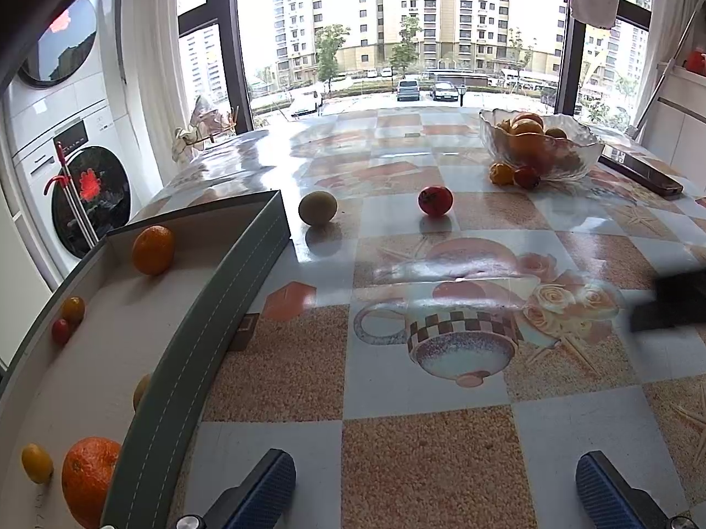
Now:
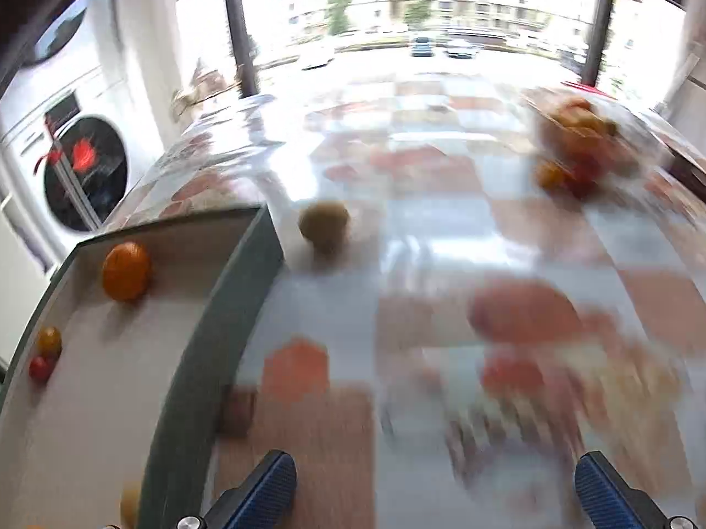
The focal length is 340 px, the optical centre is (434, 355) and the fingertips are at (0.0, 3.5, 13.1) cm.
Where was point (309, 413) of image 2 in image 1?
[298, 327]
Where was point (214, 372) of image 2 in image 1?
[223, 307]
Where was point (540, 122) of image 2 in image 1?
[492, 133]
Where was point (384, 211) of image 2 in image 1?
[364, 204]
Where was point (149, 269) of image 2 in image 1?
[173, 248]
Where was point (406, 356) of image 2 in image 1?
[377, 287]
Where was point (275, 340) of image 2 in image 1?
[274, 286]
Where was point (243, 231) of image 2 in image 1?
[257, 213]
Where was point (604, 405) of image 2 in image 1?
[542, 315]
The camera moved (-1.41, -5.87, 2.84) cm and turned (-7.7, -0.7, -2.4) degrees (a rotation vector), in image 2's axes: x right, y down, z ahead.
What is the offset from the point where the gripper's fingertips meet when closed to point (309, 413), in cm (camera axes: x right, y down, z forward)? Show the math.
Match in image 1: (298, 327)
Lens distortion: small
Corrected for the turn = (298, 327) rotated by (7.7, 0.7, 2.4) degrees = (302, 275)
Disparity in y = 275 - 413 = -138 px
Pixels from centre = 275 - 355 = -80 px
Depth = (focal length * move down - pixels from centre * move ahead) / disparity = (340 * (-5.87) - (-80) * 2.84) / (-138) = (-1995.8 - (-227.2)) / (-138) = -1768.6 / (-138) = 12.8 cm
Right of the camera ~ -5.0 cm
Down from the camera ~ 2.3 cm
Offset = (right, down, depth) - fingertips = (-5.0, 2.3, 12.8) - (0.0, 3.5, 13.1) = (-5.0, -1.2, -0.3) cm
Between the fingers? maybe
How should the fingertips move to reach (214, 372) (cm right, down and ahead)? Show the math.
Match in image 1: (223, 307)
Lens distortion: too large to triangulate
Depth ~ 11.1 cm
Right of the camera ~ -8.5 cm
Down from the camera ~ 0.6 cm
Offset = (right, down, depth) - fingertips = (-8.5, 0.6, 11.1) - (0.0, 3.5, 13.1) = (-8.5, -2.9, -2.0) cm
Between the fingers? no
